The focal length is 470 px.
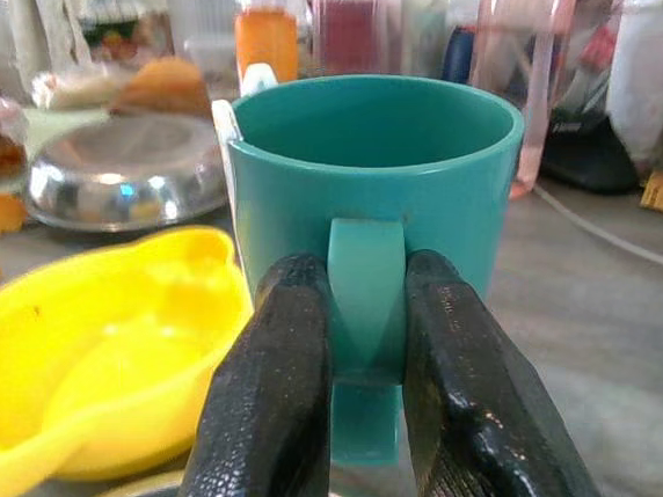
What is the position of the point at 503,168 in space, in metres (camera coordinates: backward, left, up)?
(-0.100, -0.037, 0.017)

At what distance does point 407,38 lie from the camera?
0.522 m

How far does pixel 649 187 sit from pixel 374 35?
1.011ft

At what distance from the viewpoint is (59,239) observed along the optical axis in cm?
35.3

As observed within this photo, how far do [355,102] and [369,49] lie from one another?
39.3cm

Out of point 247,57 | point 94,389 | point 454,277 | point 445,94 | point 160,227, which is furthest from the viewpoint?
point 247,57

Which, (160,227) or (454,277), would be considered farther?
(160,227)

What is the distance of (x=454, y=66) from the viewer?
1.650 ft

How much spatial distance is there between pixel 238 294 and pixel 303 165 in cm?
12.3

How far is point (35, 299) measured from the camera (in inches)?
7.98

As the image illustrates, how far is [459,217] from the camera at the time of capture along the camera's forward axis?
0.319 feet

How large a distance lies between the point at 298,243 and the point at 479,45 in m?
0.367

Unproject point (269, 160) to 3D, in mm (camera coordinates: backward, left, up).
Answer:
(-94, 12, 18)

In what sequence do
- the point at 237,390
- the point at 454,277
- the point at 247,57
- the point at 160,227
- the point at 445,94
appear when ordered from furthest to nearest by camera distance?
the point at 247,57 → the point at 160,227 → the point at 445,94 → the point at 454,277 → the point at 237,390

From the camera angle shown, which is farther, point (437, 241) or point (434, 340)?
point (437, 241)

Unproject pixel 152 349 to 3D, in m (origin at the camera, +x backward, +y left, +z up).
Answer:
(-0.222, 0.084, -0.047)

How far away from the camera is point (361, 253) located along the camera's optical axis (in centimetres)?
8.5

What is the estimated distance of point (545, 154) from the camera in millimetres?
432

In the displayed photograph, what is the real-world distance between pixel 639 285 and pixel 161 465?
0.283m

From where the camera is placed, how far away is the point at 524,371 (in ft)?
0.202

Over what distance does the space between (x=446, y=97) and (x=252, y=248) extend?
77 mm

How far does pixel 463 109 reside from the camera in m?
0.142

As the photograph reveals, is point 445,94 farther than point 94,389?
No
